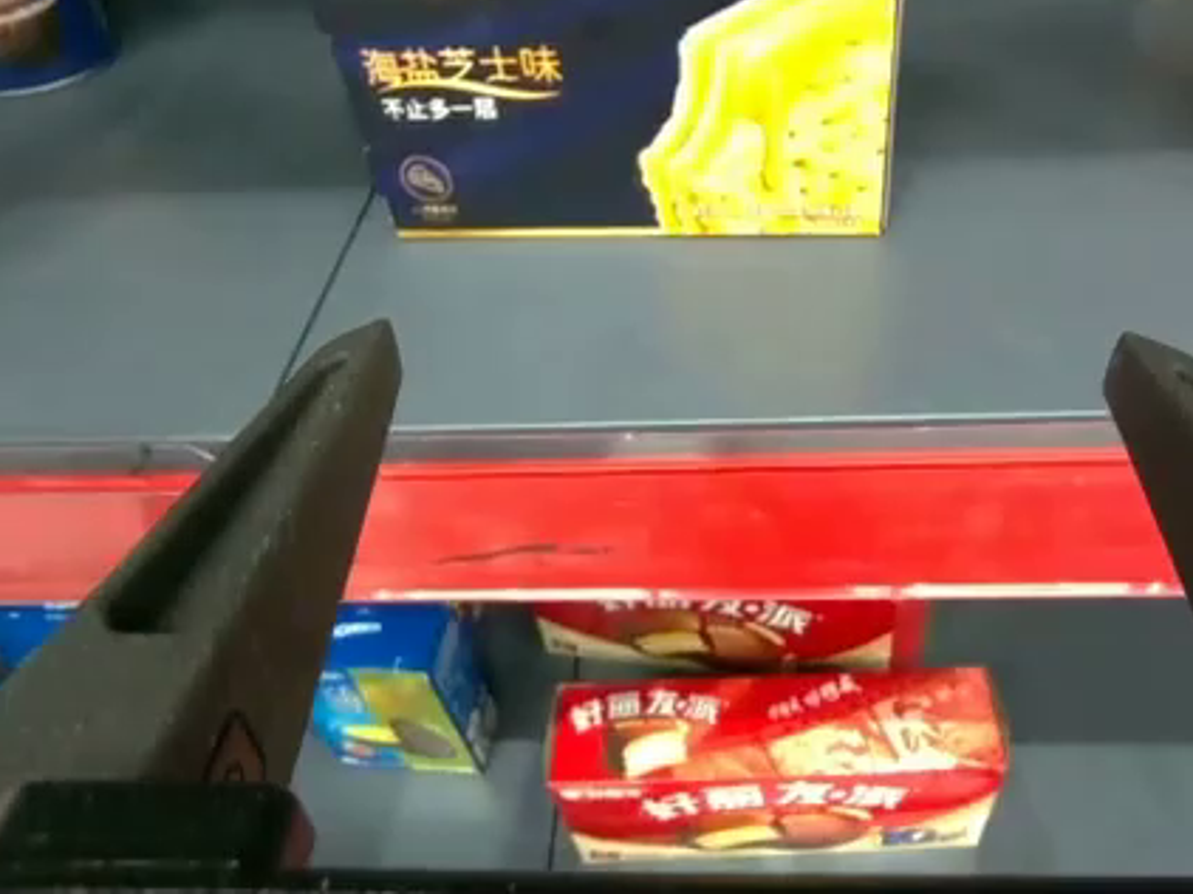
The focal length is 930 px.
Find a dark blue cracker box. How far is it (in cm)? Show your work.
Location: (614, 35)
Edges: (335, 55), (894, 55)
Apparent span = 894 − 335 = 559 px
Real span ≈ 15.6 cm
Distance = focal length × real span ÷ apparent span = 930 × 15.6 ÷ 559 = 26.0 cm
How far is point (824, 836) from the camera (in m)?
0.520
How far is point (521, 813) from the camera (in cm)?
57.6
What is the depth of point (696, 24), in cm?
24.6
